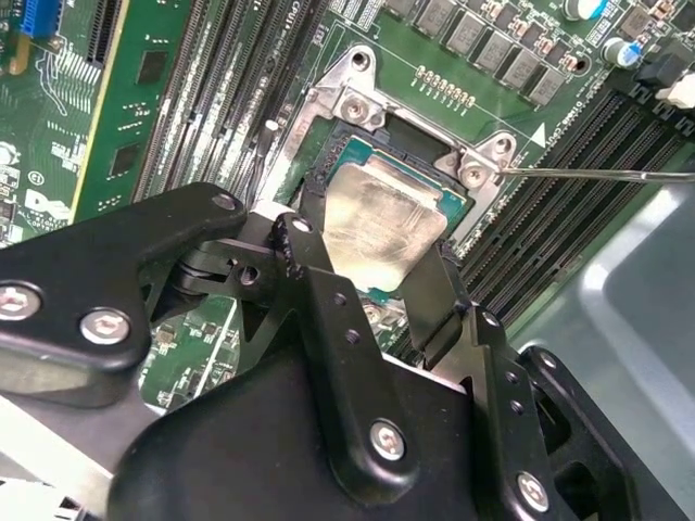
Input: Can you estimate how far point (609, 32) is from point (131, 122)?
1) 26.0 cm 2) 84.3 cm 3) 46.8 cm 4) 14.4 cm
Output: 4
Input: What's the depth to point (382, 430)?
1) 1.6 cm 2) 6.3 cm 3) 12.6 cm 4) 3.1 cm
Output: 2
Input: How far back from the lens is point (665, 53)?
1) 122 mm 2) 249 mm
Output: 1
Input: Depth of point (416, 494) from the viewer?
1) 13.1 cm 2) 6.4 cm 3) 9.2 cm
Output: 2
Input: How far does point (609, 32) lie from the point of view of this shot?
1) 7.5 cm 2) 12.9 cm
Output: 2
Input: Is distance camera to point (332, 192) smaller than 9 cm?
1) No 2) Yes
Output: 1
